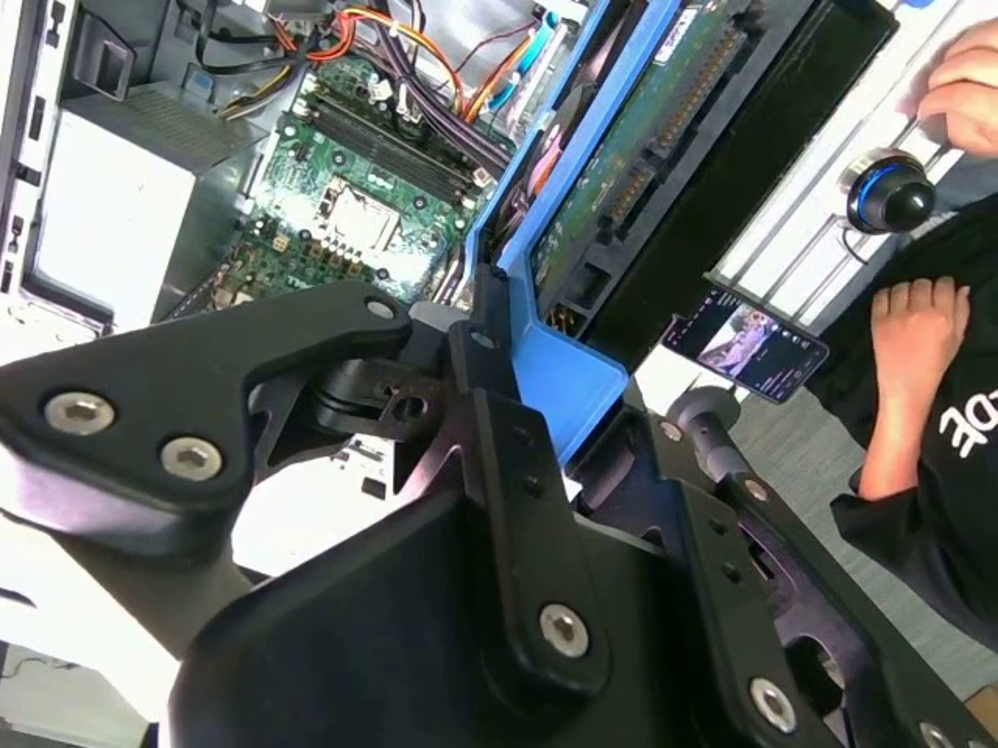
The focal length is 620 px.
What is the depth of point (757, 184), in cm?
11.5
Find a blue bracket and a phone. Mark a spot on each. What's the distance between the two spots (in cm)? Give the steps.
Blue bracket: pixel (566, 381), depth ≈ 12.9 cm
Phone: pixel (736, 338), depth ≈ 60.4 cm
Difference in the image plane ≈ 22.3 cm
Depth difference = 60.4 − 12.9 = 47.5 cm
Distance = √(difference in the image plane² + depth difference²) = √(22.3² + 47.5²) = 52.5 cm
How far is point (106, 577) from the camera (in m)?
0.06
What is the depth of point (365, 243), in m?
0.54
